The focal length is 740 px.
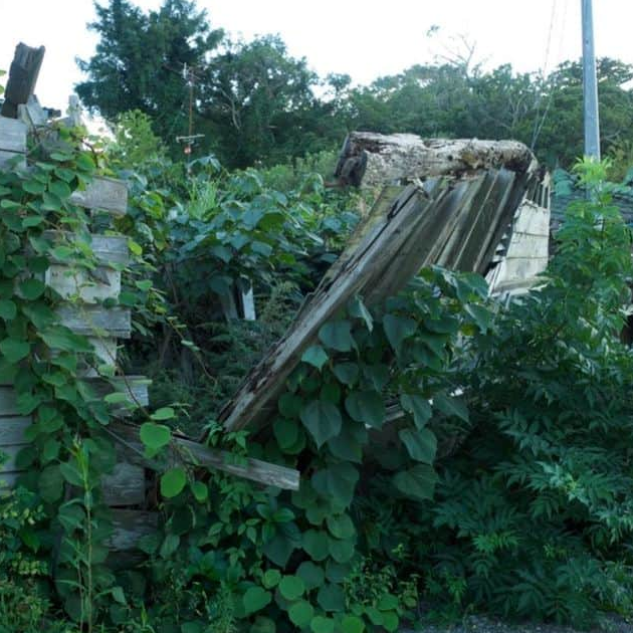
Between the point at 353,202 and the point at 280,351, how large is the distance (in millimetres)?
2188

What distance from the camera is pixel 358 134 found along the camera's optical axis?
13.1ft

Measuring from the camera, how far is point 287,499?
312 centimetres

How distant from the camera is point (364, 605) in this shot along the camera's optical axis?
3.02 metres

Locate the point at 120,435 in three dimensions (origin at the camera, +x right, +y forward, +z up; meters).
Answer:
(-0.81, 3.04, -0.49)

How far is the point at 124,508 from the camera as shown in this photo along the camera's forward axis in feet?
9.97

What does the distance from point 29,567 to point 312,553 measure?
41.8 inches

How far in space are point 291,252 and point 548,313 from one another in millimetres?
1453

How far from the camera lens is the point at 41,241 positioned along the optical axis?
9.66 ft

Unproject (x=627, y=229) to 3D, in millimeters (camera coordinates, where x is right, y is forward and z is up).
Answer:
(1452, 3512, 405)

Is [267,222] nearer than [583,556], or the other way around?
[583,556]

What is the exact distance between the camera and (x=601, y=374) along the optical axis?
348cm

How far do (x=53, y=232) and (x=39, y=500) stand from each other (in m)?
1.08

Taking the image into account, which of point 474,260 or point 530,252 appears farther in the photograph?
point 530,252

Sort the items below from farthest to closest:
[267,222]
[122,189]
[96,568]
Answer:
[267,222] → [122,189] → [96,568]

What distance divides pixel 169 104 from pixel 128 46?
1547 millimetres

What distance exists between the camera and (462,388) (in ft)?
12.1

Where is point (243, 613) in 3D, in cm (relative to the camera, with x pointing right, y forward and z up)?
(-27, 275, -111)

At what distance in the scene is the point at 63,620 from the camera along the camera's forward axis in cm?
268

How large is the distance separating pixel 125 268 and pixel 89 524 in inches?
45.8

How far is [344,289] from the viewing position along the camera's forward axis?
9.17 feet

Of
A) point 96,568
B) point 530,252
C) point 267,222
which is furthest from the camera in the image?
point 530,252

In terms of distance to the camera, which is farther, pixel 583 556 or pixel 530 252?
pixel 530 252
